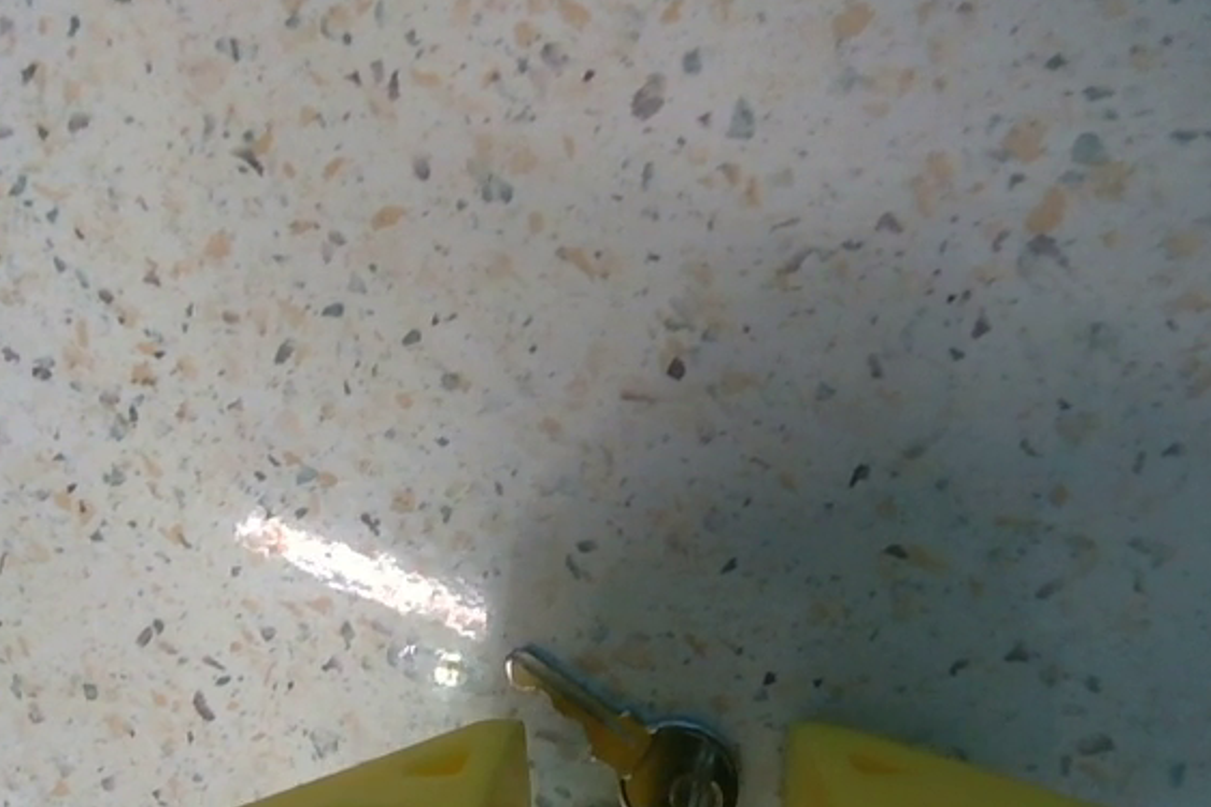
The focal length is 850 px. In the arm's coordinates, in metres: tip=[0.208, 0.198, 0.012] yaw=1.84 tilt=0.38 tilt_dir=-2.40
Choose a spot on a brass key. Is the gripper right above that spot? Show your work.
Brass key: pixel (596, 717)
Where the gripper would land: (658, 750)
Gap right in the image ≈ -0.007 m
Gap up in the image ≈ 0.003 m
Image right, in the arm's axes = (cos(yaw), sin(yaw)) = (cos(1.84), sin(1.84)) = (-0.266, 0.964)
Image up, in the arm's axes = (-sin(yaw), cos(yaw)) = (-0.964, -0.266)
Move = gap right × image right + gap up × image up = -0.007 × (-0.266, 0.964) + 0.003 × (-0.964, -0.266) = (-0.001, -0.008) m
New position = tip + move = (0.208, 0.198) + (-0.001, -0.008) = (0.207, 0.190) m
Distance to move = √((-0.001)² + (-0.008)²) = 0.008 m
Lined up (within 0.02 m)? 0.008 < 0.02, so yes
